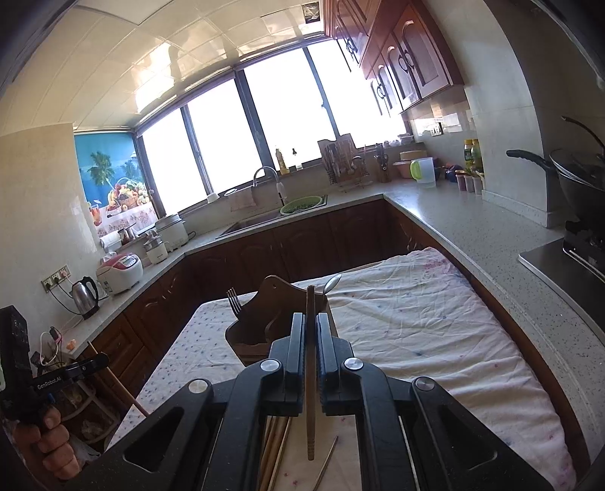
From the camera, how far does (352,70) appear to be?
4.403 ft

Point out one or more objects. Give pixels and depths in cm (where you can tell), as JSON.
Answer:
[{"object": "holder", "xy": [261, 325]}, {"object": "U-shaped kitchen counter", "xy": [492, 231], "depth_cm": 47.8}, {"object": "kettle", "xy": [84, 299]}]

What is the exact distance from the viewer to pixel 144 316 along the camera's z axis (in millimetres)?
1061

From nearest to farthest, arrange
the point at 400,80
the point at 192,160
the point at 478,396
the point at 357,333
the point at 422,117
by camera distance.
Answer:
the point at 478,396 < the point at 357,333 < the point at 400,80 < the point at 422,117 < the point at 192,160

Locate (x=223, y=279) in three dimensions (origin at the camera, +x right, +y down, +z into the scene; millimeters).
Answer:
(-602, 143, 1594)

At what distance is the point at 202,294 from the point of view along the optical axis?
165.1 cm

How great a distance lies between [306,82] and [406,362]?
2169 millimetres

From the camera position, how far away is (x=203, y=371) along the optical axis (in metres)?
0.43

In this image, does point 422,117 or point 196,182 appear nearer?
point 422,117

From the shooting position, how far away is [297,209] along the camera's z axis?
1.56m

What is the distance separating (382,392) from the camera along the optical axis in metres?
0.06

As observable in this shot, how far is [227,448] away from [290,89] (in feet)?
7.39

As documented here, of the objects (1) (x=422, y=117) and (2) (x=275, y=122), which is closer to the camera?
(1) (x=422, y=117)

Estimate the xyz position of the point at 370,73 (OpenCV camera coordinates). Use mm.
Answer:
(469, -1384, 1279)

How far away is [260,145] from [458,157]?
1.60m

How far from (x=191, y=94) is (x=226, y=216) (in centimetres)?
135.3

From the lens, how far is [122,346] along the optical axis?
84.3cm

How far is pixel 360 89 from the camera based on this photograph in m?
1.58
